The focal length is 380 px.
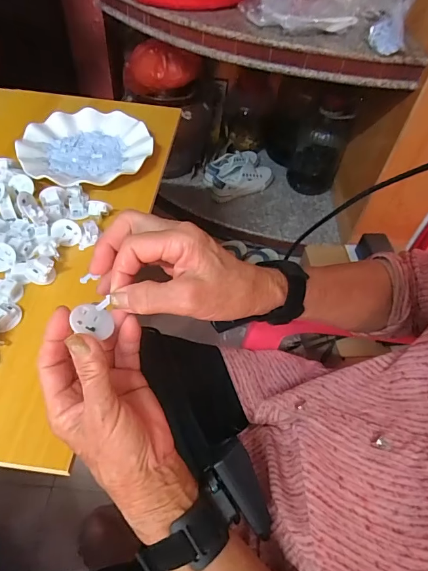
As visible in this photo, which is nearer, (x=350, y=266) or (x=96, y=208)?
(x=350, y=266)

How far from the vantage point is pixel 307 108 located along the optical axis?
4.103ft

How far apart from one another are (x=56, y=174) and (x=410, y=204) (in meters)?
0.88

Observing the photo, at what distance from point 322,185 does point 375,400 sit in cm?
106.4

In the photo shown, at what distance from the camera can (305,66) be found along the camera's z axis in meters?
0.80

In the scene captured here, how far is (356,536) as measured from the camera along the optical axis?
0.878ft

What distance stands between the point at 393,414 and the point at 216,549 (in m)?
0.17

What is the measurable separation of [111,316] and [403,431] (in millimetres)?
243

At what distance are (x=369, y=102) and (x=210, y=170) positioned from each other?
49.7cm

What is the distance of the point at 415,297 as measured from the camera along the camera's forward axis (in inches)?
15.10

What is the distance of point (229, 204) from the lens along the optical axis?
1.26 meters

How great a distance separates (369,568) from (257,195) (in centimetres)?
115.9

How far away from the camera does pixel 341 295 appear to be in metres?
0.36

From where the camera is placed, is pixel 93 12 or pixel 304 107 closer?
pixel 93 12

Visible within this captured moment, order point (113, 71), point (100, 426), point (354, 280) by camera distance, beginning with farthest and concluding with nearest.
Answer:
point (113, 71) > point (354, 280) > point (100, 426)

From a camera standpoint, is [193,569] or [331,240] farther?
[331,240]

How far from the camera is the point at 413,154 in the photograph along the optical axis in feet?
2.94

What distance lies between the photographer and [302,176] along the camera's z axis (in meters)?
1.28

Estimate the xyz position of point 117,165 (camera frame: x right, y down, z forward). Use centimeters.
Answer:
(-13.7, -17.0, 53.6)

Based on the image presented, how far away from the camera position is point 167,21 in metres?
0.87

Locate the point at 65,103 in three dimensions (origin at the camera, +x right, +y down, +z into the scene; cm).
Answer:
(-26.7, -32.6, 67.7)

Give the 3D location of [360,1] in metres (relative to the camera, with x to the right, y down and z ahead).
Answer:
(0.301, -0.583, 0.790)

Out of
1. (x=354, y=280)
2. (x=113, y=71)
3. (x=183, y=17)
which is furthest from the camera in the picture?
(x=113, y=71)
